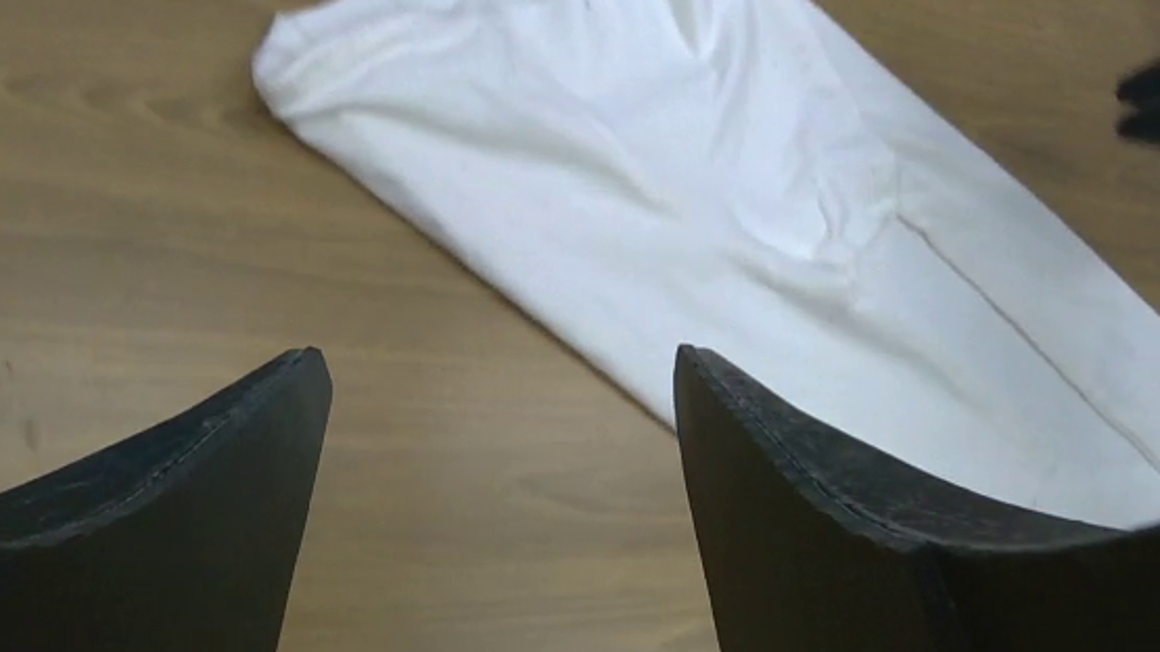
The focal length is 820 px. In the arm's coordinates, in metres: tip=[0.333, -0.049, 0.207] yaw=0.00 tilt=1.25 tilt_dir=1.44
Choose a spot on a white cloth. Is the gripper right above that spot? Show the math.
White cloth: at (590, 84)
Where the gripper would land: (341, 465)
Gap right in the image: about 0.105 m
Gap up in the image: about 0.181 m
Image right, in the arm's axes = (cos(yaw), sin(yaw)) = (cos(0.00), sin(0.00)) = (1.000, 0.000)
Image up, in the arm's axes = (-sin(yaw), cos(yaw)) = (0.000, 1.000)
Move = gap right * image right + gap up * image up = 0.105 * (1.000, 0.000) + 0.181 * (0.000, 1.000) = (0.105, 0.181) m
New position = tip + move = (0.333, -0.049) + (0.105, 0.181) = (0.438, 0.132) m
Length of the move = sqrt(0.105^2 + 0.181^2) = 0.209 m
Lined up (within 0.02 m)? 0.209 >= 0.02, so no
